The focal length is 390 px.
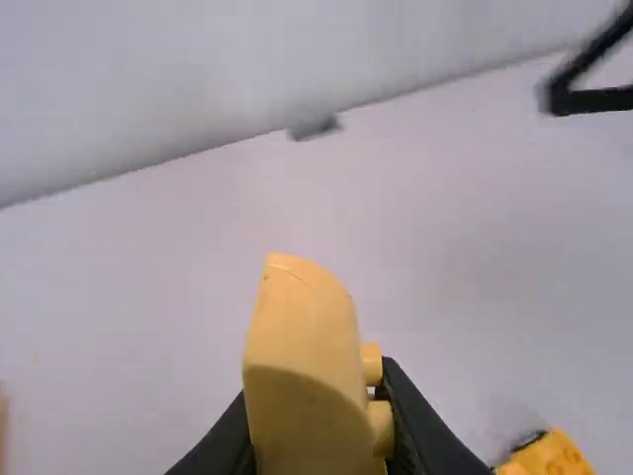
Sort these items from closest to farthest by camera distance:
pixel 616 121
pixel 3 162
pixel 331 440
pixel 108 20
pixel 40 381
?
pixel 331 440
pixel 40 381
pixel 108 20
pixel 3 162
pixel 616 121

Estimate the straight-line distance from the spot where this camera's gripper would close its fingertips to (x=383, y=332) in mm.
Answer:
238

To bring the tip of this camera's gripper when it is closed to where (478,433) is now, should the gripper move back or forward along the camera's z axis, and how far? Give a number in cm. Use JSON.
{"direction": "forward", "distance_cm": 18.6}

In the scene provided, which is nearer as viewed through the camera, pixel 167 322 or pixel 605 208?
pixel 167 322

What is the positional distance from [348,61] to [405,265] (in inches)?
10.59

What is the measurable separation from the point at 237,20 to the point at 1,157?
0.869 feet

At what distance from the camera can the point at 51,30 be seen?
31.6 cm

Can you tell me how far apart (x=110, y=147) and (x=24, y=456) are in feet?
0.95

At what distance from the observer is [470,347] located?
1.038ft

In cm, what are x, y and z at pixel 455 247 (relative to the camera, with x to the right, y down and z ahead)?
(12.6, 0.6, 37.2)

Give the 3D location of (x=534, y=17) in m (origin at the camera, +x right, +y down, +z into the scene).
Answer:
(0.307, -0.328, 0.561)

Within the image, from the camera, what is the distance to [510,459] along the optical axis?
256 millimetres

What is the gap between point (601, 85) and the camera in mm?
518

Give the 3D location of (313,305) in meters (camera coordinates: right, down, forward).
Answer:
(-0.002, 0.012, 0.075)

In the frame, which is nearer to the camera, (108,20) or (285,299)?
(285,299)

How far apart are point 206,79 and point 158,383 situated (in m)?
0.30

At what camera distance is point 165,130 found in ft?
1.40

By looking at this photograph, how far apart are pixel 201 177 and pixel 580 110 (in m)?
0.36

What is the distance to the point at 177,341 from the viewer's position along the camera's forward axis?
320 mm

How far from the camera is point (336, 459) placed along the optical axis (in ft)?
0.22

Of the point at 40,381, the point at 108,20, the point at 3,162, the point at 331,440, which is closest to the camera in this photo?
the point at 331,440

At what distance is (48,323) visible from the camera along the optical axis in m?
0.33

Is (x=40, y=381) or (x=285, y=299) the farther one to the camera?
(x=40, y=381)

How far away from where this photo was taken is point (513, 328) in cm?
32.6

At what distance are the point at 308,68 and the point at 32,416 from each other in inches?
16.62

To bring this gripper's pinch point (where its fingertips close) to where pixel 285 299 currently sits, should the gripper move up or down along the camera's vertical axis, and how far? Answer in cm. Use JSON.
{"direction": "up", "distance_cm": 2.3}

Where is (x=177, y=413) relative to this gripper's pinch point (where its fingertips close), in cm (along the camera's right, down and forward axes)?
(-11.2, 9.5, 19.4)
